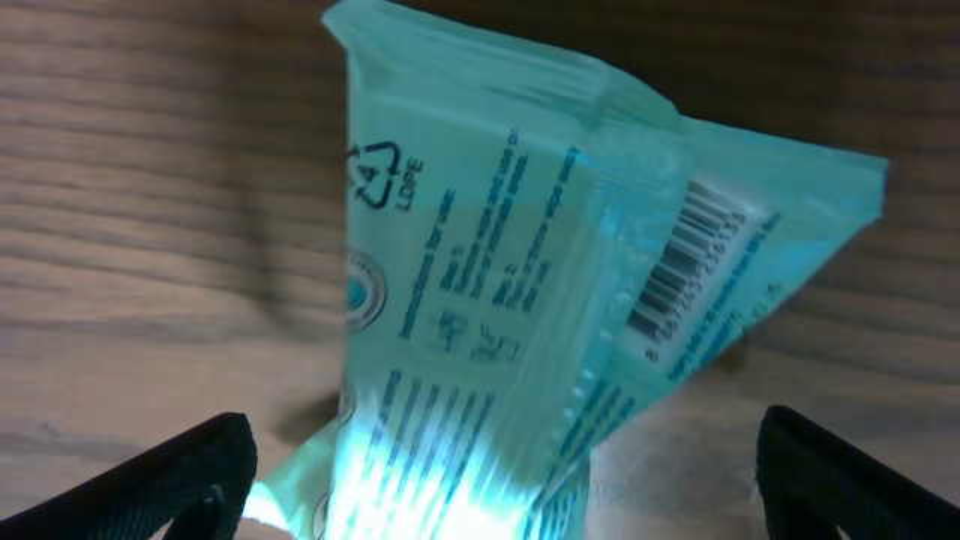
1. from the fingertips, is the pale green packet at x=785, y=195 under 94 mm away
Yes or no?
Yes.
